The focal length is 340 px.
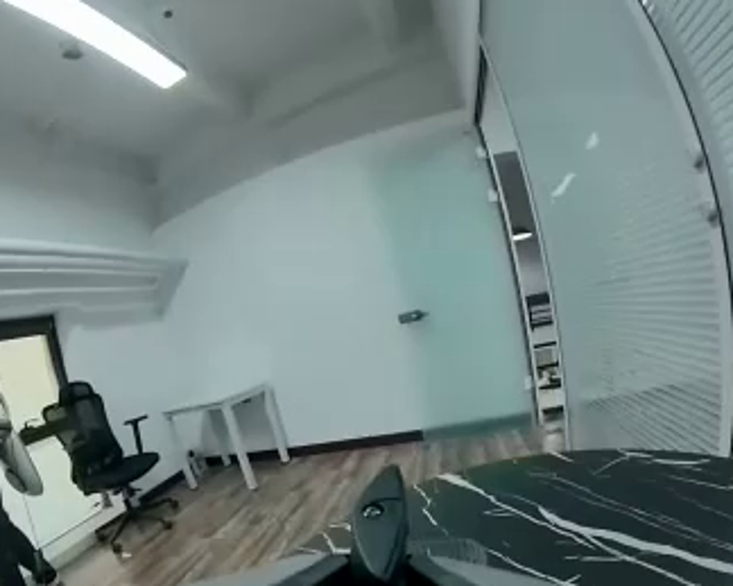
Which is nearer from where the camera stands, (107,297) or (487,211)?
(487,211)

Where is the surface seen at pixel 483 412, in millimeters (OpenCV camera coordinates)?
(893, 883, 2390)

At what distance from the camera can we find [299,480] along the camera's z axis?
2.288m

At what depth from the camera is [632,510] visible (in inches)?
11.79

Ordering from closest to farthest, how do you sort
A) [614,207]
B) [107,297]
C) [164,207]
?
[614,207], [107,297], [164,207]

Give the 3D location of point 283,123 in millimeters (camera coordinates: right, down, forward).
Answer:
(-702, -1480, 2948)

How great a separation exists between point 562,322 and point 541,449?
1066mm

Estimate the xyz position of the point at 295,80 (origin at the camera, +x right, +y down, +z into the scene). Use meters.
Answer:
(-0.620, -1.889, 2.941)

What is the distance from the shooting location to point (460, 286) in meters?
2.478

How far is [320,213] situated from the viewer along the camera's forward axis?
279.5 cm

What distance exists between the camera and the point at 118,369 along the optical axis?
8.726ft

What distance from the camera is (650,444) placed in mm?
707

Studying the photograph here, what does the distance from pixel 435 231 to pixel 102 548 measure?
3.343 m

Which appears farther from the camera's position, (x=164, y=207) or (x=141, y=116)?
(x=164, y=207)

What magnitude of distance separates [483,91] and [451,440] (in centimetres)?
245.6

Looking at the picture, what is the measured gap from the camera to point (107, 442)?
2119 millimetres

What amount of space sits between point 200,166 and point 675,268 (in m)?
3.594

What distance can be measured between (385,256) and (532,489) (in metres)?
2.290

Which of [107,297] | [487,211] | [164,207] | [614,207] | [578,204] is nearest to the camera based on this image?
[614,207]

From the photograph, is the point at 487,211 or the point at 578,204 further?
the point at 487,211

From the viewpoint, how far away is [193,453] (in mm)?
3039

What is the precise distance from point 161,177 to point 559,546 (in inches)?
161.43

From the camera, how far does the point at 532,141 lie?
1347 mm
